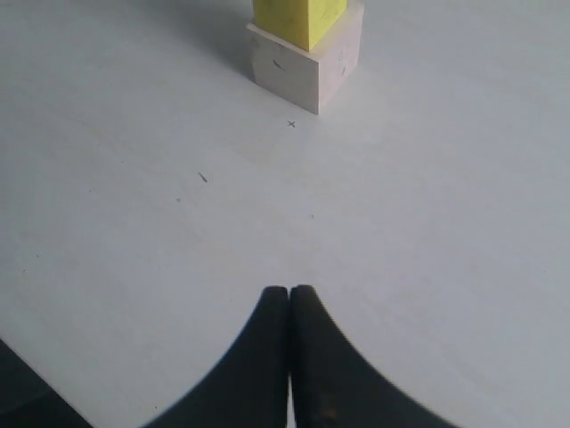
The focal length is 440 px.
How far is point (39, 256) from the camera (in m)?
0.41
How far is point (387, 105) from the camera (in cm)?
45.5
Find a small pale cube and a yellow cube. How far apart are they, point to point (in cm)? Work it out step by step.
Small pale cube: pixel (305, 78), depth ~ 41.7 cm
Yellow cube: pixel (297, 21), depth ~ 36.7 cm
Offset in the image plane ~ 3.4 cm
Depth offset = 41.7 - 36.7 = 5.0 cm
Total distance = sqrt(offset in the image plane**2 + depth offset**2) = sqrt(3.4**2 + 5.0**2) = 6.0 cm
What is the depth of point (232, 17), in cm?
52.6
